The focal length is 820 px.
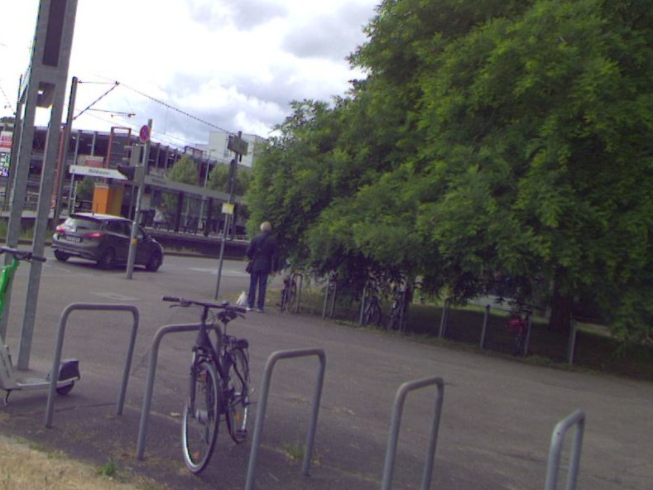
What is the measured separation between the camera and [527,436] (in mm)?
9043

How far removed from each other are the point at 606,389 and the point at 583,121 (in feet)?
24.0

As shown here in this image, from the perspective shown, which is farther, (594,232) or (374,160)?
(374,160)

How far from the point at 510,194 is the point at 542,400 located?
6029mm

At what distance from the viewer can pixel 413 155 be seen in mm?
19570

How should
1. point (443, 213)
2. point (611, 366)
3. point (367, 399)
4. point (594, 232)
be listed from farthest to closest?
point (611, 366)
point (594, 232)
point (443, 213)
point (367, 399)

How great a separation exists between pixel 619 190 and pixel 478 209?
302cm

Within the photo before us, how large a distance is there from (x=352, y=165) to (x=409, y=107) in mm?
2643

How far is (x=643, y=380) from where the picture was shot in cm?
1712

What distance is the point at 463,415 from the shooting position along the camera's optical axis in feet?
31.4

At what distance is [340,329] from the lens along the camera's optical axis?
54.7ft

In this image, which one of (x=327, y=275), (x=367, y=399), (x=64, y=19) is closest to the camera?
(x=64, y=19)

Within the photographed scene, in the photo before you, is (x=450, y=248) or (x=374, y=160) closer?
(x=450, y=248)

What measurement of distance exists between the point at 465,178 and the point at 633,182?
299cm

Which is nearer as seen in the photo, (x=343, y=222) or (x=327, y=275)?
(x=343, y=222)

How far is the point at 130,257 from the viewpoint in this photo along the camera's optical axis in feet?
77.1

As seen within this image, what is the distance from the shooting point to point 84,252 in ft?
71.7

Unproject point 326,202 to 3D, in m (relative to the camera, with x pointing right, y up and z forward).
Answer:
(-0.07, 0.97, 19.63)

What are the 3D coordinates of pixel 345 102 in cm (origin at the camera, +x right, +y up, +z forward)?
(43, 367, 2220)

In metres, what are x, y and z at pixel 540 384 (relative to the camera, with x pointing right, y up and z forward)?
(3.11, -2.01, 13.32)

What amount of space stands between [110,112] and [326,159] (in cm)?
1915

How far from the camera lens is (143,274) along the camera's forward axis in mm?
21833

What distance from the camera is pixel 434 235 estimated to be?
1626cm
